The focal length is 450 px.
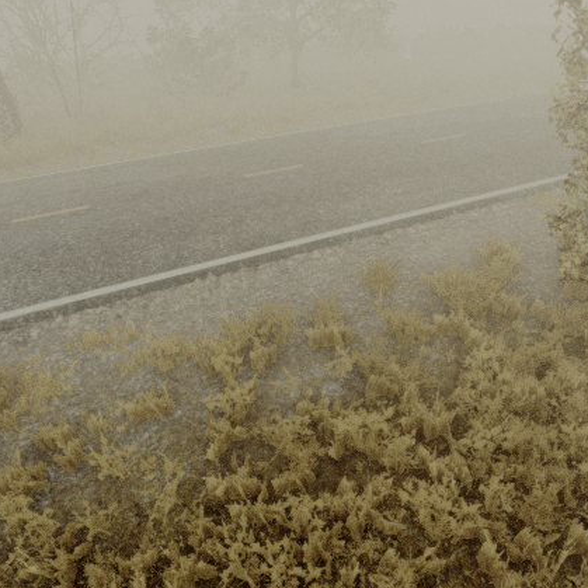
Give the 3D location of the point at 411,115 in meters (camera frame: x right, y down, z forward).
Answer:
(4.10, -6.12, 15.20)

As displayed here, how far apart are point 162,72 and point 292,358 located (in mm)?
20191

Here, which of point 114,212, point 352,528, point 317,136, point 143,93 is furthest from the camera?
point 143,93

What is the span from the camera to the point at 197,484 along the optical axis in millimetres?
4586

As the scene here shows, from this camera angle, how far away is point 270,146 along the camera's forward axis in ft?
43.3

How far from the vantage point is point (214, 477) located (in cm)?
436

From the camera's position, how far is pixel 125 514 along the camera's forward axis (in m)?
4.42

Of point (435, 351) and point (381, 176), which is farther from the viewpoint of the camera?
point (381, 176)

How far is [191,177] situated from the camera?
11.3m

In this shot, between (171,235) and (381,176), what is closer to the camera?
(171,235)

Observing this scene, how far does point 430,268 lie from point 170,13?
1908cm

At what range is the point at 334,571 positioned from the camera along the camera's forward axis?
3.79m

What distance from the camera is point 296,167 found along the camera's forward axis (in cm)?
1124

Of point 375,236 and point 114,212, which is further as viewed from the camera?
point 114,212

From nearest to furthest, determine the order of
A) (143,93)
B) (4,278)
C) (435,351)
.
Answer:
(435,351) < (4,278) < (143,93)

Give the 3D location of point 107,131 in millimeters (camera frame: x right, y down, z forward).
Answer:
(-6363, -5619, 16188)

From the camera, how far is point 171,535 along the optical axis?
13.9 feet

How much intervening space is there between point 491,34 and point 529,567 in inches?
1269

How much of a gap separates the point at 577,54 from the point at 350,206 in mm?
4646

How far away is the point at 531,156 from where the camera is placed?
10.7m

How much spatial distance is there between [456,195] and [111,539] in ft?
27.4

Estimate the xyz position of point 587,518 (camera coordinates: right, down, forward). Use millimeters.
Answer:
(2650, 2024, 3814)
